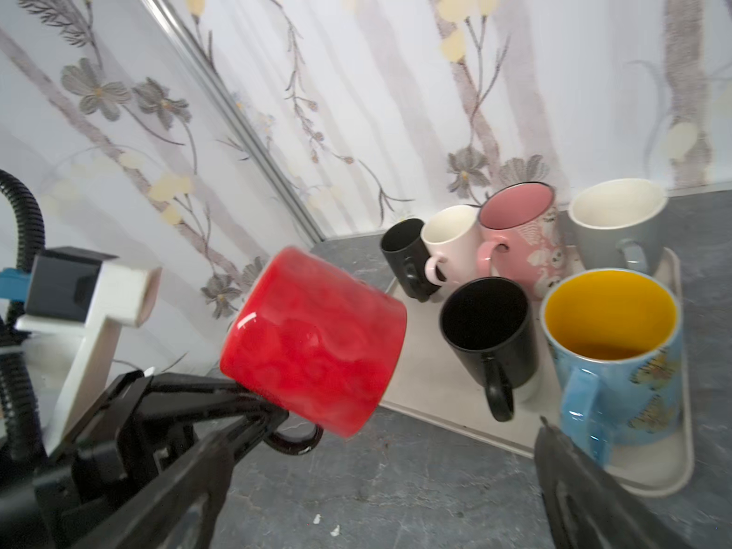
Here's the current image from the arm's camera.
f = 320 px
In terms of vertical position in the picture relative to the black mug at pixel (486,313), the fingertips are further down.
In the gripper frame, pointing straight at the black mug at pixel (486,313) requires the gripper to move down.
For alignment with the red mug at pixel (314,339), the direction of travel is left.
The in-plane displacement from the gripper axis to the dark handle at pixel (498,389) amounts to 9.9 cm to the right and 11.3 cm down.
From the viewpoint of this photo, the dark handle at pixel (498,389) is 26.1 cm away.
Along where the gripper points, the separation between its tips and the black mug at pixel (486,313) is 22.9 cm.
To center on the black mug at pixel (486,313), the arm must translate right.
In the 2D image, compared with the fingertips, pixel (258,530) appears lower.
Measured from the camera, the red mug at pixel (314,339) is 16.1 cm away.
